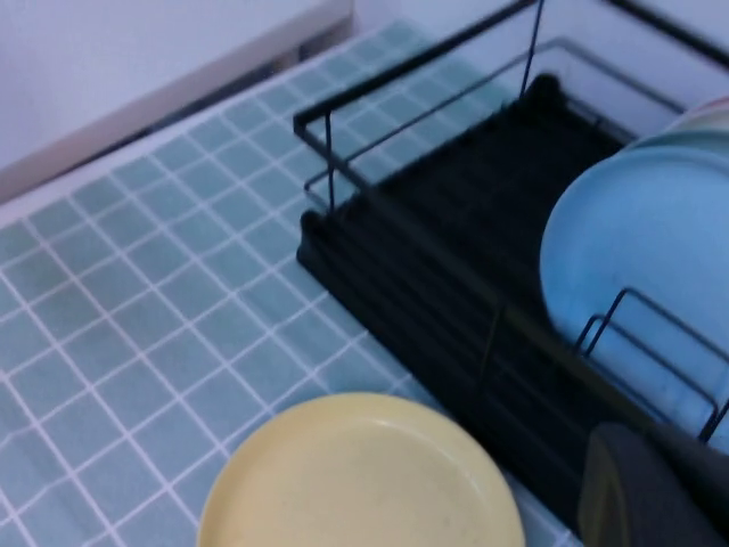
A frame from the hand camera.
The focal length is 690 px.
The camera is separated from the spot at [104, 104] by 26 inches.
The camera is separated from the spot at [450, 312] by 20 inches.
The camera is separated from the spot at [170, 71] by 27 inches.
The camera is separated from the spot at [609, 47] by 24 inches.
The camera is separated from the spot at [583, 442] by 18 inches.
